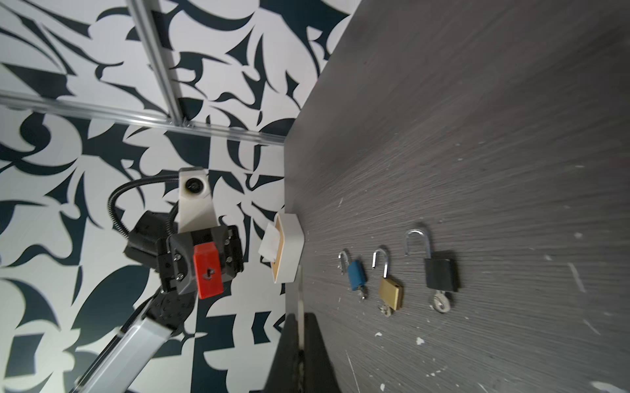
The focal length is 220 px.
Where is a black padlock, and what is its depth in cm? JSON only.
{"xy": [440, 269], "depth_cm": 21.6}
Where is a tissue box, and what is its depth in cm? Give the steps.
Pixel: (283, 239)
Edge pixels: (273, 277), (290, 213)
Span in the image = √((290 - 273)² + (277 - 213)²) = 66 px
Real span ≈ 19.2 cm
Depth = focal length × real span / span in the image = 220 × 19.2 / 66 = 64.0 cm
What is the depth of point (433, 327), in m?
0.232
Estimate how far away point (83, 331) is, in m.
0.636
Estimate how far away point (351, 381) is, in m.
0.367
